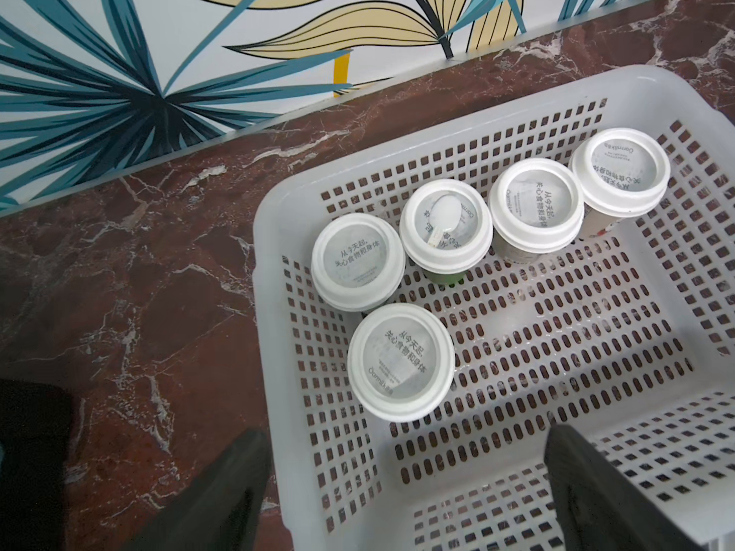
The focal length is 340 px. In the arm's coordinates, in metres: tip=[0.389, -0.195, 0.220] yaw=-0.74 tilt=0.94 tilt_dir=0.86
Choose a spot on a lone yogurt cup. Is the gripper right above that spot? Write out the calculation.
Lone yogurt cup: at (399, 360)
Where the gripper would land: (417, 434)
Error right in the picture ≈ -0.010 m
Error up in the picture ≈ 0.042 m
Picture right, in the arm's axes = (cos(yaw), sin(yaw)) = (cos(-0.74), sin(-0.74)) = (0.738, -0.674)
Picture up, in the arm's axes = (-sin(yaw), cos(yaw)) = (0.674, 0.738)
Move = error right × picture right + error up × picture up = -0.010 × (0.738, -0.674) + 0.042 × (0.674, 0.738) = (0.021, 0.038) m
Target = tip + move = (0.389, -0.195) + (0.021, 0.038) = (0.410, -0.157) m
Length of the move = √(0.021² + 0.038²) = 0.043 m
Lined up (within 0.02 m)? 0.043 ≥ 0.02, so no
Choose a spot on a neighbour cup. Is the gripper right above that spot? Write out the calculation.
Neighbour cup: at (357, 260)
Where the gripper would land: (417, 434)
Error right in the picture ≈ -0.041 m
Error up in the picture ≈ 0.109 m
Picture right, in the arm's axes = (cos(yaw), sin(yaw)) = (cos(-0.74), sin(-0.74)) = (0.738, -0.674)
Picture up, in the arm's axes = (-sin(yaw), cos(yaw)) = (0.674, 0.738)
Move = error right × picture right + error up × picture up = -0.041 × (0.738, -0.674) + 0.109 × (0.674, 0.738) = (0.043, 0.108) m
Target = tip + move = (0.389, -0.195) + (0.043, 0.108) = (0.432, -0.087) m
Length of the move = √(0.043² + 0.108²) = 0.116 m
Lined up (within 0.02 m)? 0.116 ≥ 0.02, so no
